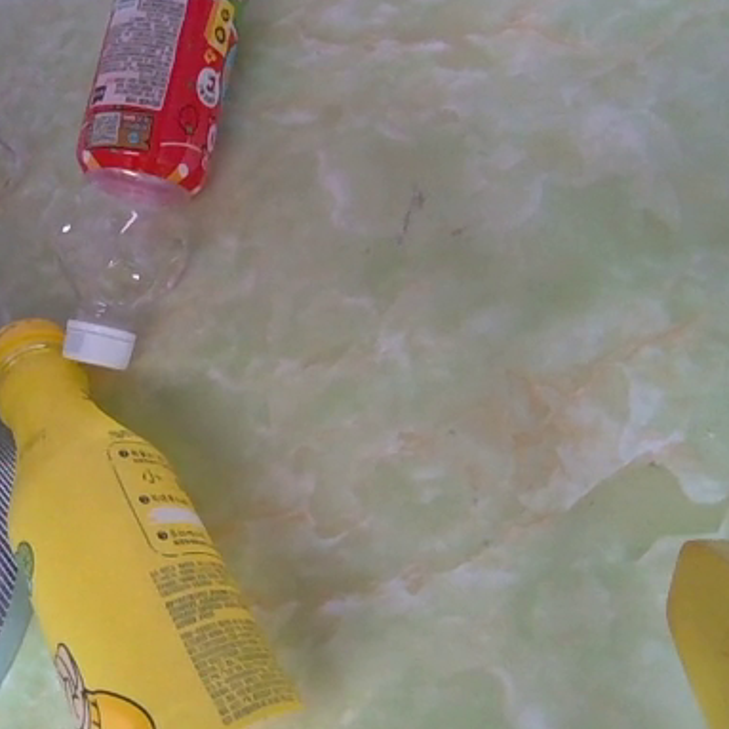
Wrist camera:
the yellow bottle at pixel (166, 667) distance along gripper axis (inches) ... 3.3
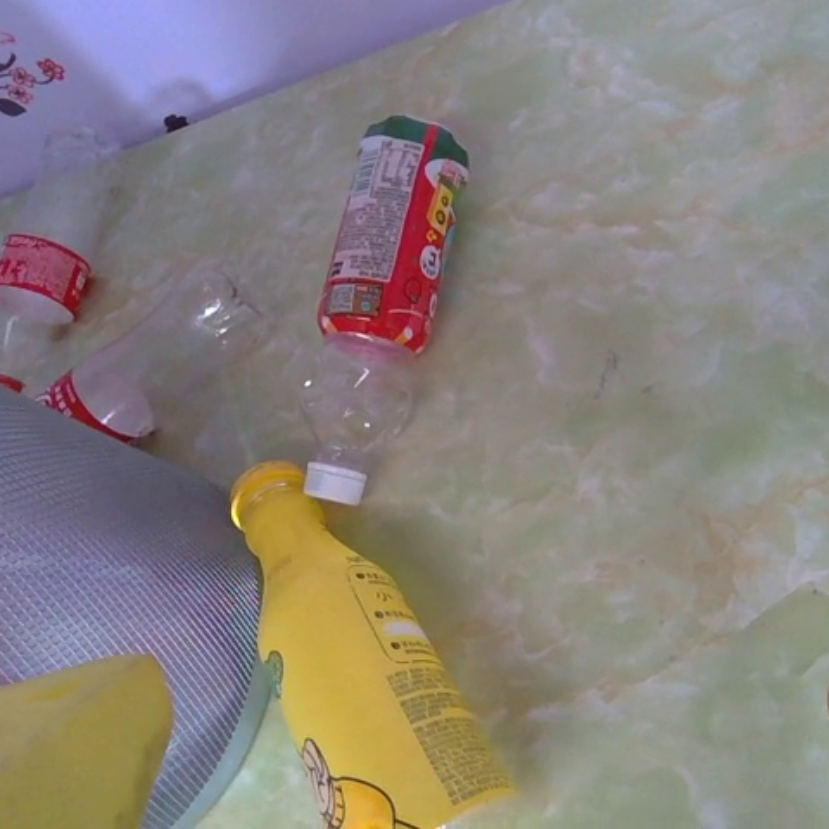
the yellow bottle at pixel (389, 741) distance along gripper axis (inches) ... 3.9
